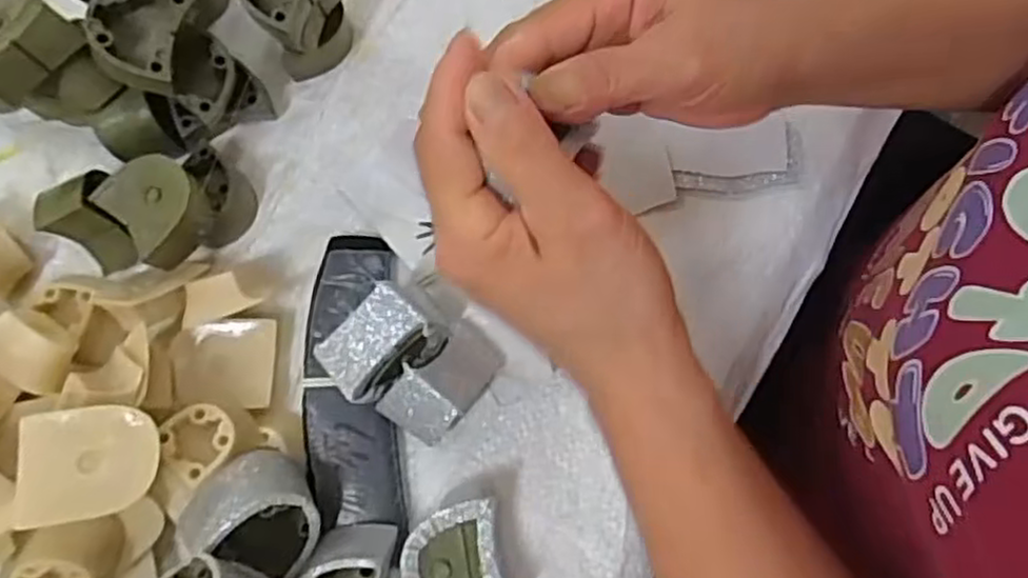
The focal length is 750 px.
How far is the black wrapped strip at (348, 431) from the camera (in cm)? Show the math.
Endpoints: (344, 235), (358, 523)
Real size: about 14.1 cm
Apparent size = sqrt((358 - 344)^2 + (523 - 235)^2) = 288 px
Depth = focal length * real size / apparent size = 750 * 14.1 / 288 = 36.7 cm
